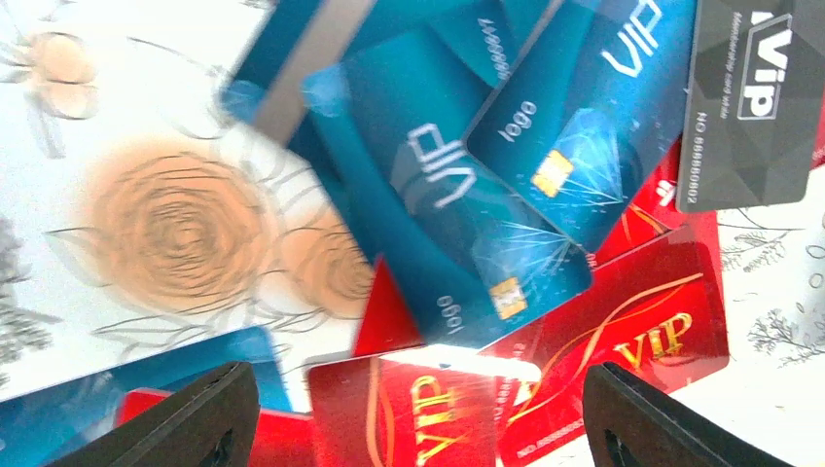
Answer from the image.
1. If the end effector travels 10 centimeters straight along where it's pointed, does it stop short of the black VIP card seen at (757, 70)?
No
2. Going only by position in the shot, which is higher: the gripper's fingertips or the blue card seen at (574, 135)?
In the shot, the blue card seen at (574, 135) appears higher than the gripper's fingertips.
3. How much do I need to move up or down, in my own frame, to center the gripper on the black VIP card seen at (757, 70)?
Approximately 6.2 centimeters up.
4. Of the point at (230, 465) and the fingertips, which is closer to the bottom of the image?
The point at (230, 465) is closer to the bottom edge than the fingertips.
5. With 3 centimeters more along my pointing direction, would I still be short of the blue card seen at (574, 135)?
Yes
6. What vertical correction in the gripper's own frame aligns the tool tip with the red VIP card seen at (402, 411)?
The up/down offset of the red VIP card seen at (402, 411) from the tool axis, in the gripper's frame, is 2.7 centimeters down.
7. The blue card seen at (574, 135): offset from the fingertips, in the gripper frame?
In the gripper's frame, the offset from the fingertips to the blue card seen at (574, 135) is 4.2 centimeters right, 4.7 centimeters up and 4.5 centimeters forward.
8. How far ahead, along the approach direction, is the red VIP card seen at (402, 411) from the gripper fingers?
The red VIP card seen at (402, 411) is 1.7 centimeters ahead.
